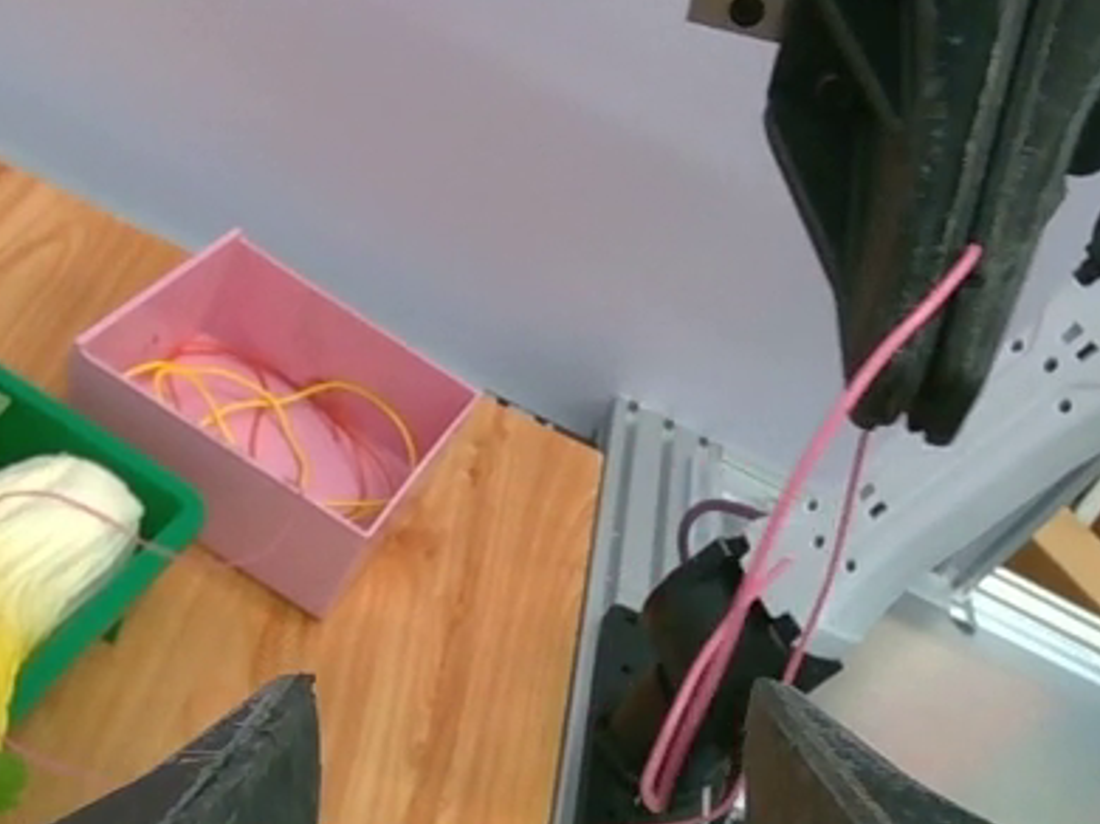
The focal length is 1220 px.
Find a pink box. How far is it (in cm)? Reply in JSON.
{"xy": [232, 303], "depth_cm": 71.4}
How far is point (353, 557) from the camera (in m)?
0.594
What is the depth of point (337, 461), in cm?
70.8
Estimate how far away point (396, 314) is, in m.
0.865
